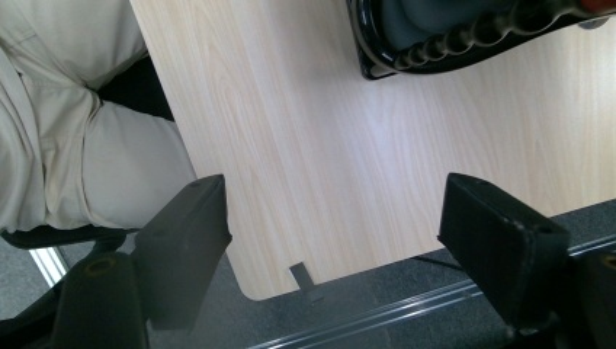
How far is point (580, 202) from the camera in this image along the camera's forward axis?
16.64 inches

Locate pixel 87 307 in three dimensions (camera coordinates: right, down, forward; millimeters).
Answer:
(-37, 23, 53)

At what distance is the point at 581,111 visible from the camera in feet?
1.292

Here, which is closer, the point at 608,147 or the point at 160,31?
the point at 160,31

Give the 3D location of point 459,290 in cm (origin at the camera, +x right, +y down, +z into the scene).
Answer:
(57.0, 42.8, 116.8)

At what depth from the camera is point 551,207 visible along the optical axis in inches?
16.66

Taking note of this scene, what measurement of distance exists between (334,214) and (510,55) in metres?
0.287

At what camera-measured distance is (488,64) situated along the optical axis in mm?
377

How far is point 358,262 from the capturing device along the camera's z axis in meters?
0.433

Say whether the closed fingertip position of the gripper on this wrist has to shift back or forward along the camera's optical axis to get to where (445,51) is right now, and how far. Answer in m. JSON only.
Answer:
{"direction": "forward", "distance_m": 0.079}

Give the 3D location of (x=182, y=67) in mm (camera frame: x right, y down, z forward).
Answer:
(-146, -126, 368)

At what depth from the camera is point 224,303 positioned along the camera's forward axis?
116.4cm

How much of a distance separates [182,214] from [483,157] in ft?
1.374

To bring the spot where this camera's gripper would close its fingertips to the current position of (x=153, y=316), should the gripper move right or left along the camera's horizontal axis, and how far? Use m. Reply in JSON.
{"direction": "left", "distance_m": 0.043}

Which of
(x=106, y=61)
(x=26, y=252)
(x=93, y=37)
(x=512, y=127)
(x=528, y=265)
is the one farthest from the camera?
(x=26, y=252)

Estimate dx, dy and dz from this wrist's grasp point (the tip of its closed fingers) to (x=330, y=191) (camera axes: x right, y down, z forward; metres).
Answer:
(0.022, 0.012, 0.296)

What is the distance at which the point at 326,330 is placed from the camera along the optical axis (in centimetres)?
119.9

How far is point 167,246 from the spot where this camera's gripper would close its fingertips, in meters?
0.060

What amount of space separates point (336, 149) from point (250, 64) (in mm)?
144

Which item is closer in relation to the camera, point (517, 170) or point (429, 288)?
point (517, 170)

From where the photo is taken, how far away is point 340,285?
3.784 ft

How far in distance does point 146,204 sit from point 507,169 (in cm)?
51.5

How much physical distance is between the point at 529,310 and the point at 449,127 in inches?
14.21

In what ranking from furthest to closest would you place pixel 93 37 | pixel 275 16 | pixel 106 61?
pixel 106 61 → pixel 93 37 → pixel 275 16

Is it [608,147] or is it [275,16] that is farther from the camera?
[608,147]

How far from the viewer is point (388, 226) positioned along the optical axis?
0.422 metres

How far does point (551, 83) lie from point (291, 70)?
319 mm
